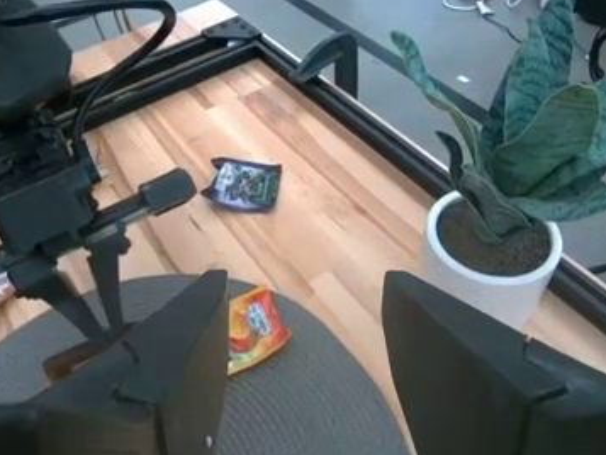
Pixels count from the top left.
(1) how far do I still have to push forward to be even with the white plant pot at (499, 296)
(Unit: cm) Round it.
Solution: 24cm along the approach axis.
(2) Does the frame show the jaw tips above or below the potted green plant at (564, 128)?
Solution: In the frame, the jaw tips are below the potted green plant at (564, 128).
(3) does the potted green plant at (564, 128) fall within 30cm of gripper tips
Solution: Yes
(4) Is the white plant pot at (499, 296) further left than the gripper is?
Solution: No
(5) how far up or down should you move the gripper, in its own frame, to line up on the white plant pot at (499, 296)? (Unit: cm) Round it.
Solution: Go 14cm down.
